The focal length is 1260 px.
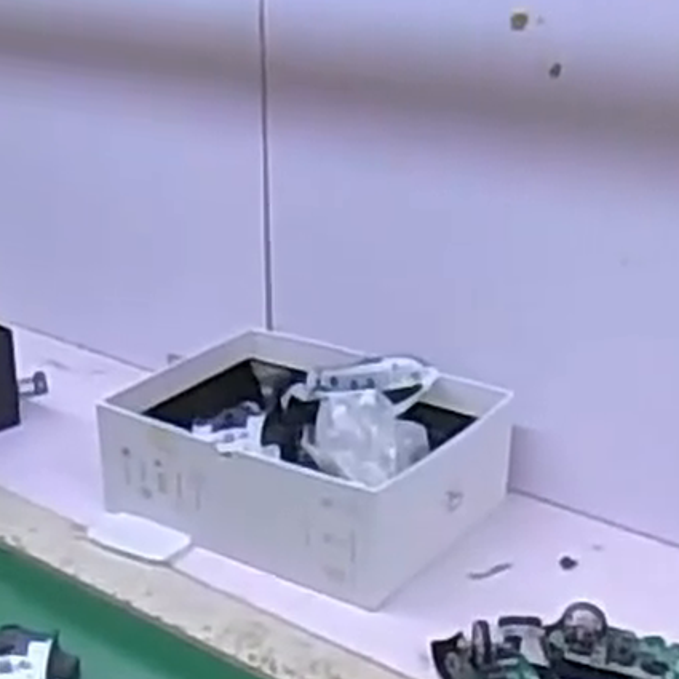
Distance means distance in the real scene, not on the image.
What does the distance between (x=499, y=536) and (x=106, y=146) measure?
667mm

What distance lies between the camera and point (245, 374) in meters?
1.00

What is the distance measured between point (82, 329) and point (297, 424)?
1.768 feet

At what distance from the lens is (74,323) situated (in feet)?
4.53

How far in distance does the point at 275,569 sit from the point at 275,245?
1.020ft

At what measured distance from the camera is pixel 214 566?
33.25 inches

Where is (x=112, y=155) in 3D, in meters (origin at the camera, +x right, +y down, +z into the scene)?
(-0.239, -0.190, 1.343)

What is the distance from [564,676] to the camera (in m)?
0.74

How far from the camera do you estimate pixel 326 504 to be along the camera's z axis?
2.634 ft

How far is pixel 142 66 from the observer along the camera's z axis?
1317mm

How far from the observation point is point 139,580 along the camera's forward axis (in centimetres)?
82.5

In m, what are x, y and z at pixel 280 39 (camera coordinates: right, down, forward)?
(-0.046, -0.223, 0.985)

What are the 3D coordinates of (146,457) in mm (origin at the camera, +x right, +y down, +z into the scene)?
(-135, 83, 873)

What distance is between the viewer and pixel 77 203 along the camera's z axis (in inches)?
53.46

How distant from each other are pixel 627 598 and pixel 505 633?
100mm

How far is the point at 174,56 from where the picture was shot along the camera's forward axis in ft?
4.29
